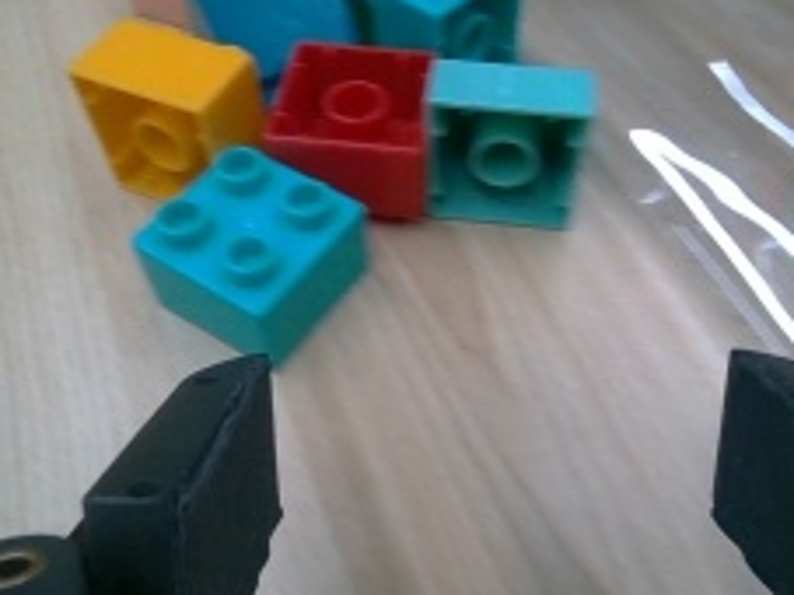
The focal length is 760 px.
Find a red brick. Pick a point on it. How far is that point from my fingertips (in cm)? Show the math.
Where the fingertips would meet: pixel (493, 395), depth ≈ 11.2 cm
Red brick: pixel (351, 124), depth ≈ 15.4 cm
Forward = object depth − fingertip depth = 15.4 − 11.2 = 4.2 cm
Right of the fingertips ≈ -2.5 cm
Down from the fingertips ≈ -5.2 cm
Distance = √(forward² + right² + down²) = √(4.2² + (-2.5)² + (-5.2)²) = 7.1 cm
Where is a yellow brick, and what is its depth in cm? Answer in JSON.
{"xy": [155, 103], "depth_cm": 14.5}
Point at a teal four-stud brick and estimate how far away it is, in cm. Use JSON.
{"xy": [253, 250], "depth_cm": 13.8}
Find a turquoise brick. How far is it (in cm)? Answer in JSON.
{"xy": [508, 138], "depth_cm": 15.0}
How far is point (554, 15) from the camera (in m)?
0.21
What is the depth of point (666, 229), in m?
0.17
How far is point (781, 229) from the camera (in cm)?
16.8
